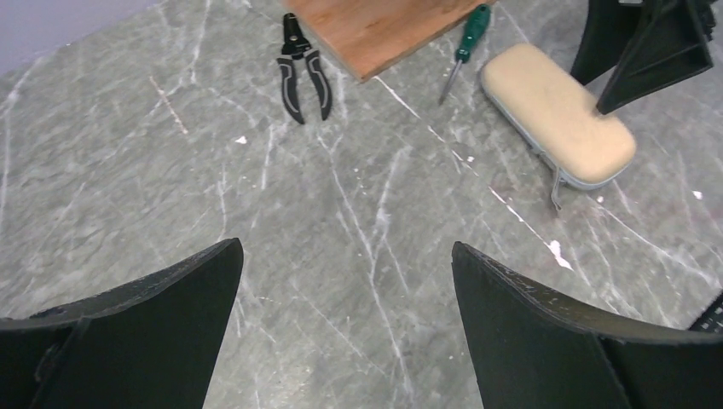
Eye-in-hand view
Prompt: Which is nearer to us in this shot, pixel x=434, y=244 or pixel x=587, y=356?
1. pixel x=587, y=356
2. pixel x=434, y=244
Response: 1.

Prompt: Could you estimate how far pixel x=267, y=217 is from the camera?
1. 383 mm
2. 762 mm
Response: 1.

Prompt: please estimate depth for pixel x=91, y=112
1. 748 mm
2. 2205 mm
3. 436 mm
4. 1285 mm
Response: 3.

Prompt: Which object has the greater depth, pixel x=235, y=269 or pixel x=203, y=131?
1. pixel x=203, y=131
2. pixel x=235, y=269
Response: 1.

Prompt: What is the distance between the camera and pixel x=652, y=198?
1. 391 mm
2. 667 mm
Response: 1.

